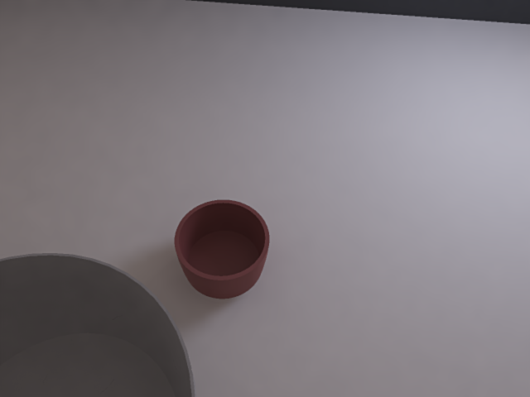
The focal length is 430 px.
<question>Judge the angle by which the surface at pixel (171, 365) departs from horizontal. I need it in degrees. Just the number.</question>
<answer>74</answer>
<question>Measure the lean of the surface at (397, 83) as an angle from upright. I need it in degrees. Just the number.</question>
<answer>90</answer>
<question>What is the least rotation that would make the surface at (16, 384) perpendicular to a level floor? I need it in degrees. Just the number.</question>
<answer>90</answer>
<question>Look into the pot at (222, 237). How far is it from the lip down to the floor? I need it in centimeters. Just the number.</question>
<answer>5.1</answer>
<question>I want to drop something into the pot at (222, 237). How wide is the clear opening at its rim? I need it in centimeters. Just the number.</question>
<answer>9.2</answer>
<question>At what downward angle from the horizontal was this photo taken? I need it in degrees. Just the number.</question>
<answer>53</answer>
